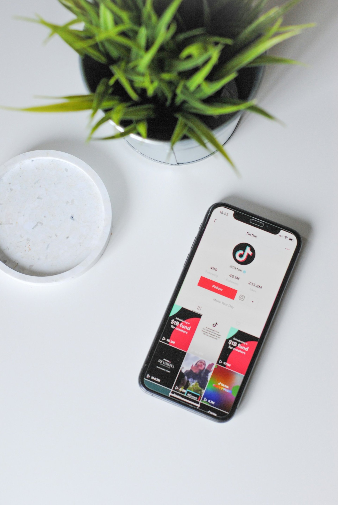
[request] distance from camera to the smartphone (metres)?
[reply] The depth of the smartphone is 0.414 meters.
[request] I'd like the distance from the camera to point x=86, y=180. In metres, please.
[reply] The image puts point x=86, y=180 at a depth of 0.419 meters.
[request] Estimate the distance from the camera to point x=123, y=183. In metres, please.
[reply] The camera sees point x=123, y=183 at a depth of 0.422 meters.
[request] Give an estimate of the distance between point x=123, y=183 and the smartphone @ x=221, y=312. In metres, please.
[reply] The distance separating point x=123, y=183 and the smartphone @ x=221, y=312 is roughly 0.114 meters.
